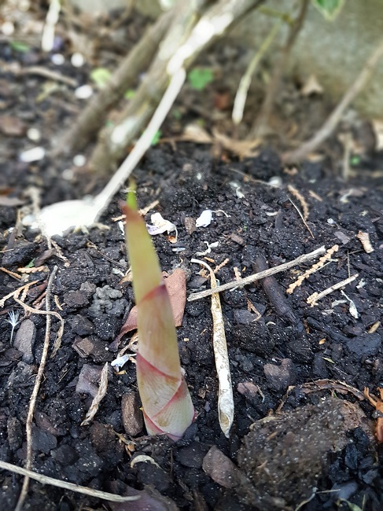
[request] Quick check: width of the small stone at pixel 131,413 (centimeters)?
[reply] 1.0
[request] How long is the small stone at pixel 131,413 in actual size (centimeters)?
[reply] 2.2
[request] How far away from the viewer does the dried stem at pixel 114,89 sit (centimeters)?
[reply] 56.3
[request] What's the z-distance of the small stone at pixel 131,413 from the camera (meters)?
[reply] 0.342
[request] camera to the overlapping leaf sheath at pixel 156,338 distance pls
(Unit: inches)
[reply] 11.5
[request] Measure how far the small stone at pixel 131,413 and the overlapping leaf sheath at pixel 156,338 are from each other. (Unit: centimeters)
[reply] 6.9
